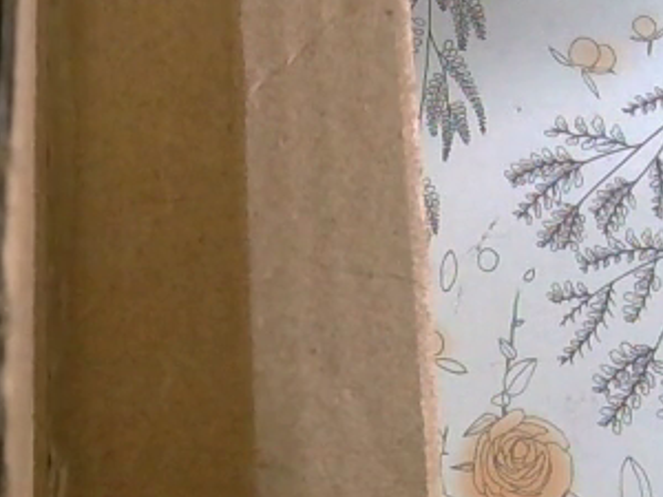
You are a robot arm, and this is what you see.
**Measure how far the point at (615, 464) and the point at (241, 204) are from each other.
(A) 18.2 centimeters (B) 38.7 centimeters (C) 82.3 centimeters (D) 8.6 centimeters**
(A) 18.2 centimeters

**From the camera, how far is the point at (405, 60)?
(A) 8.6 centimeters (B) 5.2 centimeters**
(A) 8.6 centimeters

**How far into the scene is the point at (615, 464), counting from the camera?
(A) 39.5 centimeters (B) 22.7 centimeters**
(B) 22.7 centimeters

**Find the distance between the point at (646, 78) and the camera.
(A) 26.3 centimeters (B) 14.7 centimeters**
(A) 26.3 centimeters

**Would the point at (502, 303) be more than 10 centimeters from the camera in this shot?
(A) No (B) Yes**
(B) Yes

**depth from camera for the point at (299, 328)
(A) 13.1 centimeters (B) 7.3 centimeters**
(B) 7.3 centimeters

